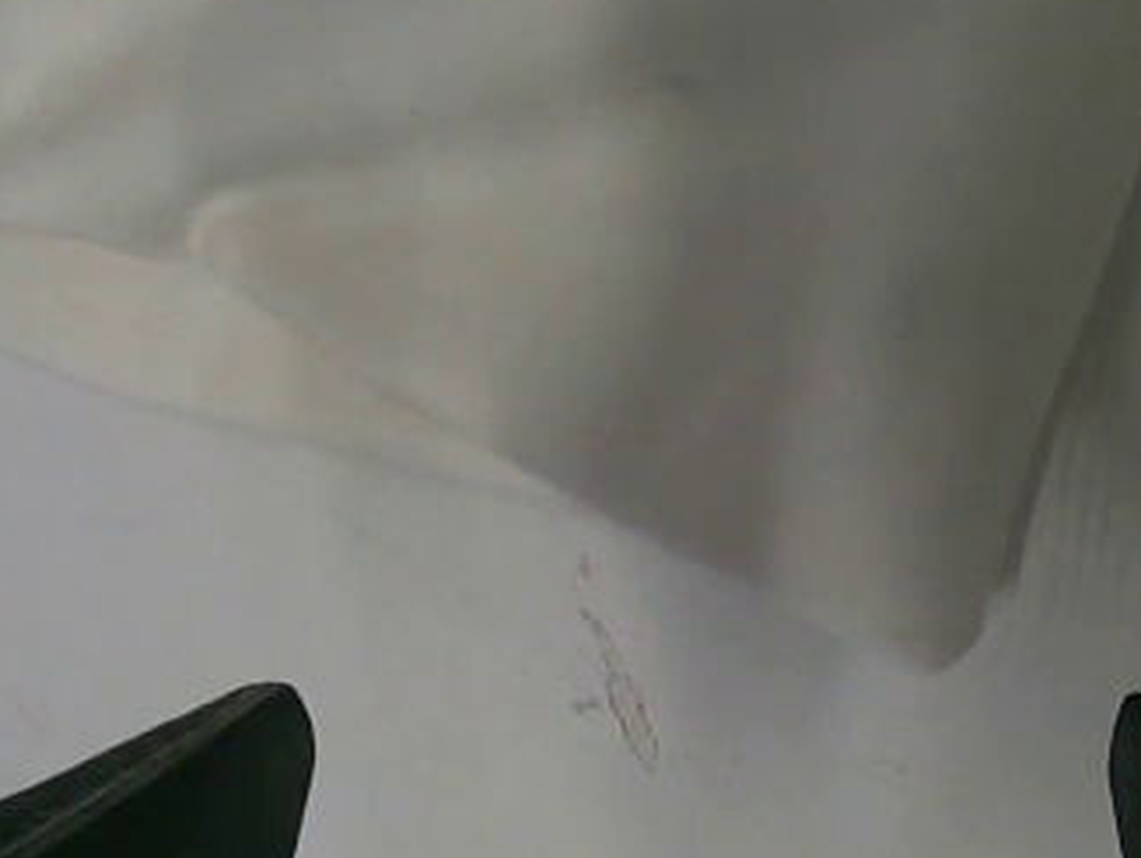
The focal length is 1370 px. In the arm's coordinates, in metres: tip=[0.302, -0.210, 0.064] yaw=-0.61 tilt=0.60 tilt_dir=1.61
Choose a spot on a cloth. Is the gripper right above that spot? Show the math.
Cloth: pixel (614, 99)
Spot straight below the gripper: (849, 556)
Error right in the picture ≈ -0.031 m
Error up in the picture ≈ 0.059 m
Picture right, in the arm's axes = (cos(yaw), sin(yaw)) = (cos(-0.61), sin(-0.61)) = (0.820, -0.573)
Picture up, in the arm's axes = (-sin(yaw), cos(yaw)) = (0.573, 0.820)
Move = error right × picture right + error up × picture up = -0.031 × (0.820, -0.573) + 0.059 × (0.573, 0.820) = (0.008, 0.066) m
Goal = tip + move = (0.302, -0.210) + (0.008, 0.066) = (0.310, -0.144) m
Length of the move = √(0.008² + 0.066²) = 0.066 m
Lined up (within 0.02 m)? 0.066 ≥ 0.02, so no
